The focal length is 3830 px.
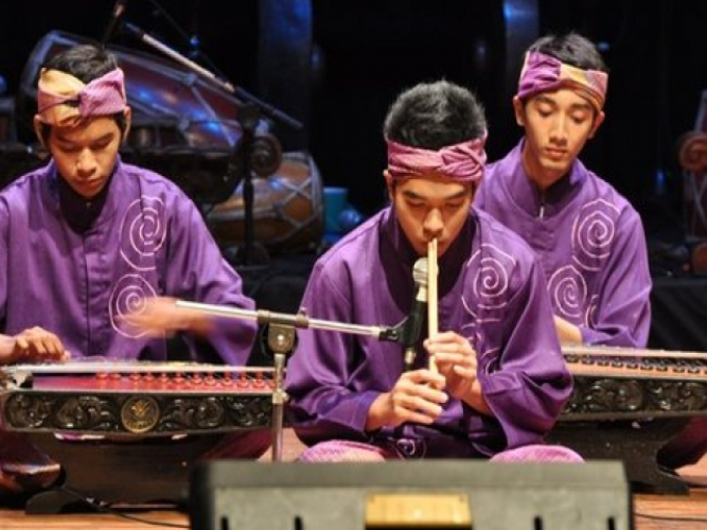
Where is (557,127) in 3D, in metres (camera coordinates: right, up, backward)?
(0.55, 0.37, -10.33)

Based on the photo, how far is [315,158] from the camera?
1783cm

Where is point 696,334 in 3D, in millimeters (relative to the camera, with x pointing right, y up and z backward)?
(1170, -237, -13059)

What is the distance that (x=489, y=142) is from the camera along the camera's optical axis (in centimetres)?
1755

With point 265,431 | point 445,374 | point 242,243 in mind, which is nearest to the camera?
point 445,374

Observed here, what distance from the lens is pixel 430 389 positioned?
7027 mm

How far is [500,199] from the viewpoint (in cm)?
1076

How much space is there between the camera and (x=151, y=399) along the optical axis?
9064 millimetres

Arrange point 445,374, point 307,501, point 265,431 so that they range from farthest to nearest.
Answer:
point 265,431
point 445,374
point 307,501

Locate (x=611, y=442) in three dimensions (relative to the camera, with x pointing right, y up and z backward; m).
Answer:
(0.69, -0.48, -10.27)

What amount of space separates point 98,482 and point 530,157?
71.9 inches

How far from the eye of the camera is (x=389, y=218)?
26.7 feet

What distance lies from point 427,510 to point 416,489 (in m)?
0.06

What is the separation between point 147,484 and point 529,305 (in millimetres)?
1758

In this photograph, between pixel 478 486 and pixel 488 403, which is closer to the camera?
pixel 478 486

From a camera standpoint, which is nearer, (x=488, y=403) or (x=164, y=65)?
(x=488, y=403)

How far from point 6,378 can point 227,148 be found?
443 centimetres

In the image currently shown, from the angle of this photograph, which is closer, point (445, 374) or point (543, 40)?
point (445, 374)

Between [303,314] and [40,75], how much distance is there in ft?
9.21

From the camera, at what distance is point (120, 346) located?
978cm

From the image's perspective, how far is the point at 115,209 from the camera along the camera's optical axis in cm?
980

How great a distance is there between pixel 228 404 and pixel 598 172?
28.6 ft

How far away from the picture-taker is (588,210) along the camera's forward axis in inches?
421
